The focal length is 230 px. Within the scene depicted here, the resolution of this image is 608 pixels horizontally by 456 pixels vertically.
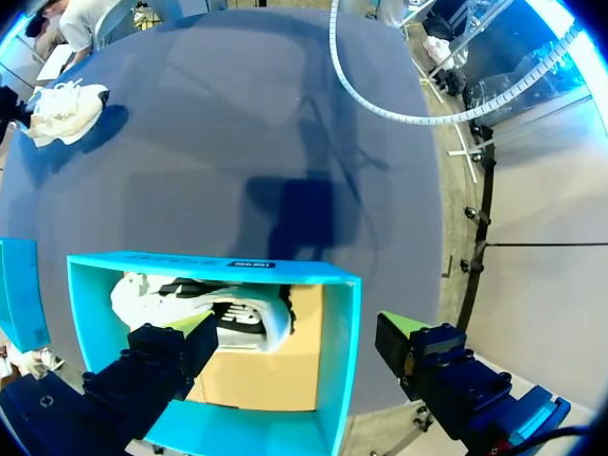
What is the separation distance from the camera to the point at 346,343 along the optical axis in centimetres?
21.5

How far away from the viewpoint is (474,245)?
128.5 centimetres

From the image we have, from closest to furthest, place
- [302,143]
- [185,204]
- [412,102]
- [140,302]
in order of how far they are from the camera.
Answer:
[140,302] < [185,204] < [302,143] < [412,102]

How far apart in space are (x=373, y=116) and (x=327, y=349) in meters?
0.41

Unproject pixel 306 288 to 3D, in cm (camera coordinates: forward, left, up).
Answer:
(33.7, -0.4, -9.3)

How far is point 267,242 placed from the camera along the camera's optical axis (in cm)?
34.0

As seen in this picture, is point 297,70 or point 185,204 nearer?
point 185,204

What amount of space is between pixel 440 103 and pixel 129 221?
1.99 m

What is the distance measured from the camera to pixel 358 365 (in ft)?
1.13

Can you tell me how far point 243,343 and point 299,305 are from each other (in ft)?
0.35

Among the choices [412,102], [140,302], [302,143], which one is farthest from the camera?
[412,102]

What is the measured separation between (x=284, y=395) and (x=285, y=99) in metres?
0.53

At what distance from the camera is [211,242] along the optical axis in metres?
0.33

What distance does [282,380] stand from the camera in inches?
12.70

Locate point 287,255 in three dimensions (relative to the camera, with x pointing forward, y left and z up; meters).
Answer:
(0.342, 0.025, -0.042)

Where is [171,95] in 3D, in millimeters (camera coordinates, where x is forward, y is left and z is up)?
(332, 263, 266)

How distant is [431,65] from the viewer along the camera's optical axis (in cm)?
136.4

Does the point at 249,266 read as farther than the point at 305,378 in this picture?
No

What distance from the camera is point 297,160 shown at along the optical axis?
1.156 feet

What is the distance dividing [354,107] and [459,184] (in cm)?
137.0

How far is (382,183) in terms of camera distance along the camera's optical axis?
0.37 meters

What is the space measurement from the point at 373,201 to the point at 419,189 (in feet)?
0.35
